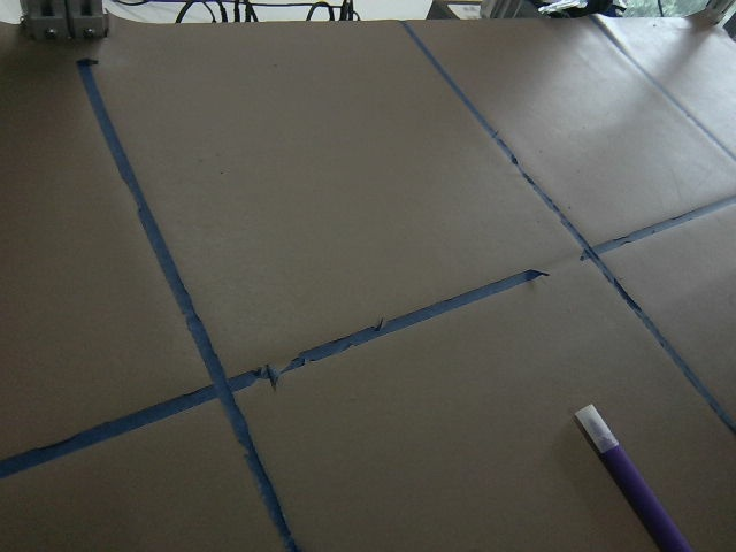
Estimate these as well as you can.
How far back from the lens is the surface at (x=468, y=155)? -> 58.5 centimetres
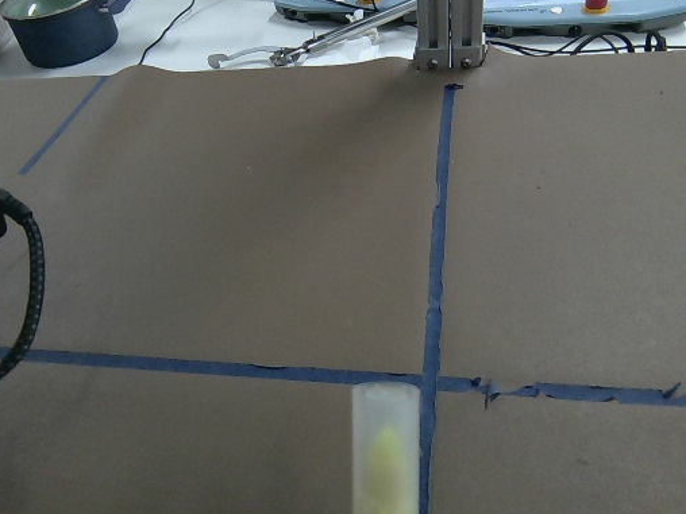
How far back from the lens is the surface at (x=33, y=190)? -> 56.9 centimetres
